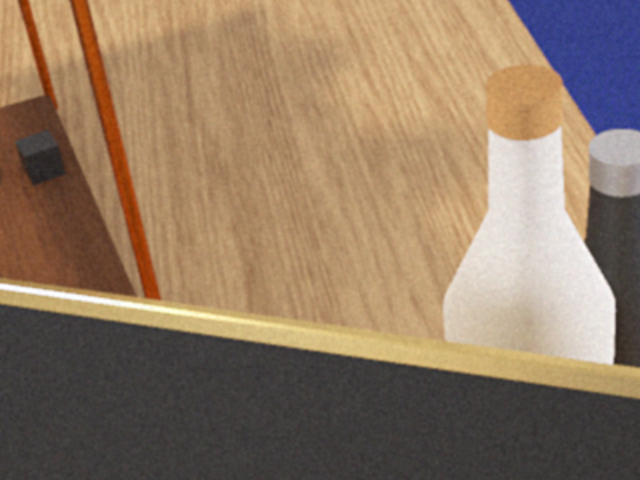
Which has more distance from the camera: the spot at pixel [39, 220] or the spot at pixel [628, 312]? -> the spot at pixel [39, 220]
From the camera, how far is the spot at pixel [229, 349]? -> about 21.3 inches
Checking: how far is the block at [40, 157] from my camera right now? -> about 39.4 inches
